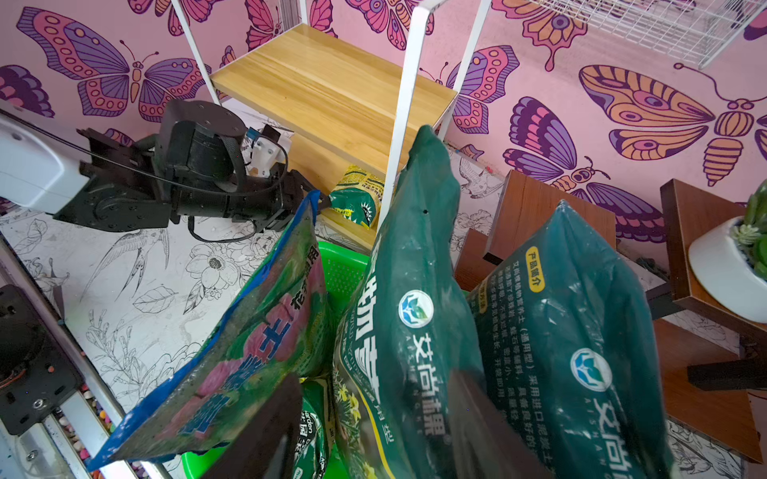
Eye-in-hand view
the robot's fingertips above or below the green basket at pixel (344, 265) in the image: below
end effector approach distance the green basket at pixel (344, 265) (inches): 10.6
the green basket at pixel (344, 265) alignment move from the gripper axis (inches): 1.9 left / 4.9 down
